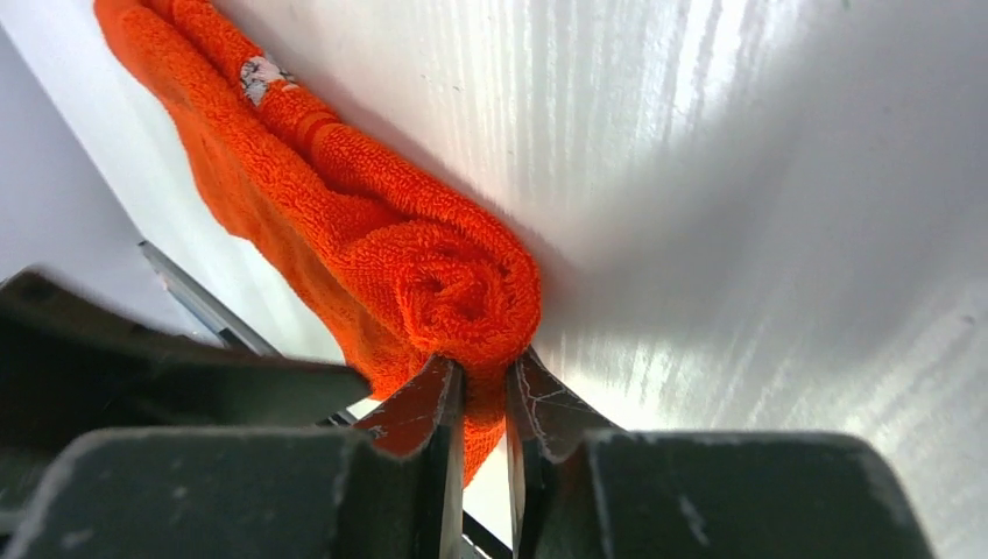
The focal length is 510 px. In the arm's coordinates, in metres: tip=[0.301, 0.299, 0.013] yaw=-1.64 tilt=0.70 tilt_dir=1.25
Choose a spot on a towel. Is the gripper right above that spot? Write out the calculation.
Towel: at (406, 267)
Where the gripper would land: (506, 319)
Gap right in the picture ≈ -0.017 m
Gap up in the picture ≈ 0.027 m
Picture right, in the arm's axes = (cos(yaw), sin(yaw)) = (cos(-1.64), sin(-1.64)) = (-0.069, -0.998)
Picture up, in the arm's axes = (-sin(yaw), cos(yaw)) = (0.998, -0.069)
Move = gap right × picture right + gap up × picture up = -0.017 × (-0.069, -0.998) + 0.027 × (0.998, -0.069) = (0.028, 0.015) m
New position = tip + move = (0.301, 0.299) + (0.028, 0.015) = (0.329, 0.314) m
Length of the move = √(0.028² + 0.015²) = 0.032 m
Lined up (within 0.02 m)? 0.032 ≥ 0.02, so no
